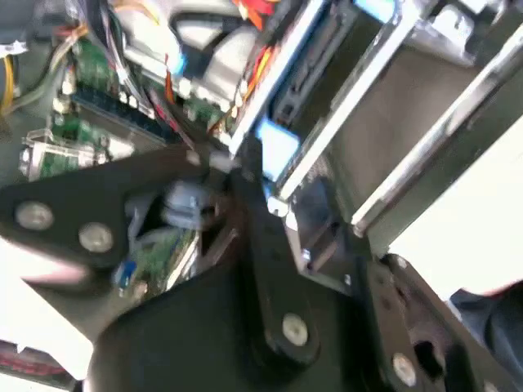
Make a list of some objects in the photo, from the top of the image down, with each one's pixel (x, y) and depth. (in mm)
black cable: [96, 13], 190 mm
black cable: [115, 30], 209 mm
black cable: [198, 60], 130 mm
black cable: [15, 60], 262 mm
green circuit board: [92, 69], 284 mm
colored wire bundle: [168, 89], 254 mm
black cable: [168, 114], 246 mm
green circuit board: [73, 144], 315 mm
green circuit board: [156, 261], 403 mm

